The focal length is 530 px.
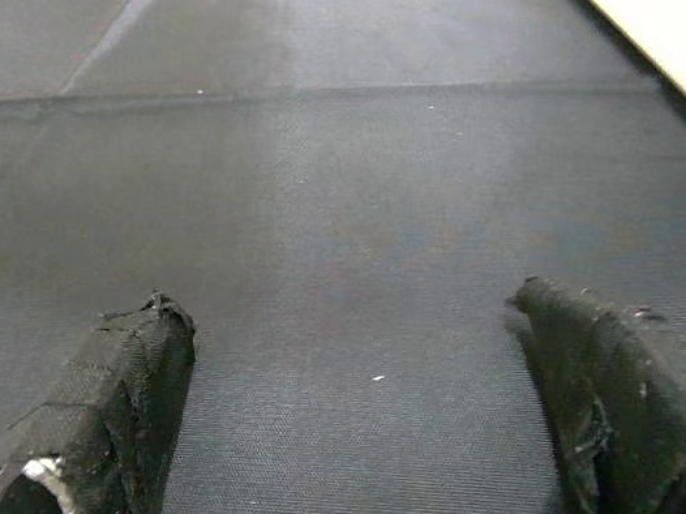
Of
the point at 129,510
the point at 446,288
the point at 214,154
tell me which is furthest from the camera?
the point at 214,154

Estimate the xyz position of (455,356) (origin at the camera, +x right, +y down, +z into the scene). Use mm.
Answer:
(24, 21, 112)

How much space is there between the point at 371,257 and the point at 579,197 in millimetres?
64

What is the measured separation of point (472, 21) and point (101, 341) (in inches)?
8.63

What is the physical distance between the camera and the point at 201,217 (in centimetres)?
14.8

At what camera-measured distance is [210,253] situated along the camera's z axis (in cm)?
13.7

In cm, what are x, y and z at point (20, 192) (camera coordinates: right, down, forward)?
(-9.9, -2.0, 15.8)

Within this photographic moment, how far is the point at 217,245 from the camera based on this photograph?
139 millimetres

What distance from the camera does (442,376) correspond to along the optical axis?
108 millimetres

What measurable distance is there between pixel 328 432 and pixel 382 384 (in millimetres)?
15

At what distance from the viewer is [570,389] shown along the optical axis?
8.3 cm

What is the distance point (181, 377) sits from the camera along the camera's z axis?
99 mm

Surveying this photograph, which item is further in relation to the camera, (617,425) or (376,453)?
(376,453)

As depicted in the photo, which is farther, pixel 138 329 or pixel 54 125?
pixel 54 125

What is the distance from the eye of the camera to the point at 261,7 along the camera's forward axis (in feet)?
0.86

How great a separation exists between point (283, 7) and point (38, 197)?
159 mm

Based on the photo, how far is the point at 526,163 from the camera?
16.3 cm

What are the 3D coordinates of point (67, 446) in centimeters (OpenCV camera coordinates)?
(-3.1, 2.1, 5.7)

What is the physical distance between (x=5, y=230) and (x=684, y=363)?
0.16 meters

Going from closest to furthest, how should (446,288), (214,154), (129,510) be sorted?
1. (129,510)
2. (446,288)
3. (214,154)

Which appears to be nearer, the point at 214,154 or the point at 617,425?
the point at 617,425

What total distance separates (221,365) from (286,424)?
0.02m

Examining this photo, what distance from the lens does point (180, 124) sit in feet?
0.60
